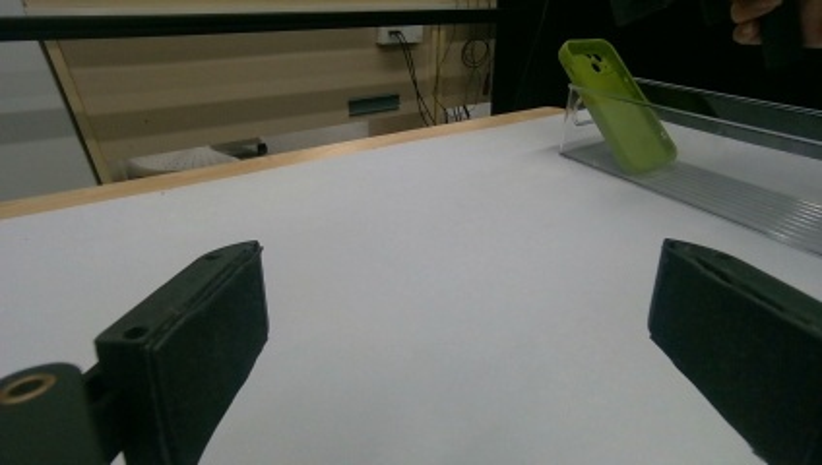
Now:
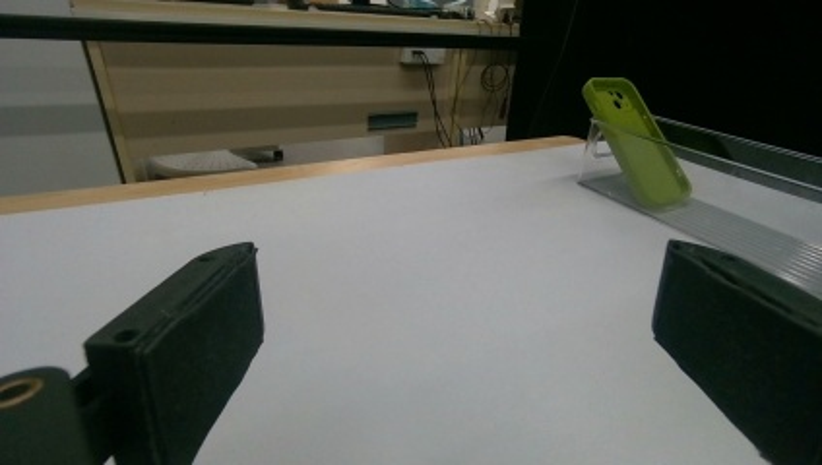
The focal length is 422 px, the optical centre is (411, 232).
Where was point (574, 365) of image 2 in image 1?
[558, 350]
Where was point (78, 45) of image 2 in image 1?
[37, 48]
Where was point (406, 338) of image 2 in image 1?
[375, 333]
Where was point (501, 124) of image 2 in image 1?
[485, 101]
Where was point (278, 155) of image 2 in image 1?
[261, 149]
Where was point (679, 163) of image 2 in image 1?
[663, 125]
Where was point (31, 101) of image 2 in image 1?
out of view
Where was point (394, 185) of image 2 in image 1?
[367, 169]
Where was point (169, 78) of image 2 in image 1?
[138, 75]
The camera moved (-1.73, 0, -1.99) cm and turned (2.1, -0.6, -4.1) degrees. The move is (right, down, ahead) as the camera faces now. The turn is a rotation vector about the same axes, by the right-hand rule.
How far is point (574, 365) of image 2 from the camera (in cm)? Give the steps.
Match in image 1: (558, 350)
Lens distortion: small
Corrected for the turn = (558, 350) rotated by (-2.1, 0.6, 4.1) degrees = (555, 378)
Shift in x = 555 - 574 = -19 px
Pixels from centre = 555 - 411 = 144 px
Depth = (focal length * move right - pixels from centre * move ahead) / shift = (422 * (-1.73) - 144 * (-1.99)) / (-19) = (-730.06 - (-286.56)) / (-19) = -443.5 / (-19) = 23.3 cm
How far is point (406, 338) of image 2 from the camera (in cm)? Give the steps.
Match in image 1: (375, 333)
Lens distortion: small
Corrected for the turn = (375, 333) rotated by (-2.1, 0.6, 4.1) degrees = (371, 347)
Shift in x = 371 - 406 = -35 px
Pixels from centre = 371 - 411 = -40 px
Depth = (focal length * move right - pixels from centre * move ahead) / shift = (422 * (-1.73) - (-40) * (-1.99)) / (-35) = (-730.06 - 79.6) / (-35) = -809.66 / (-35) = 23.1 cm
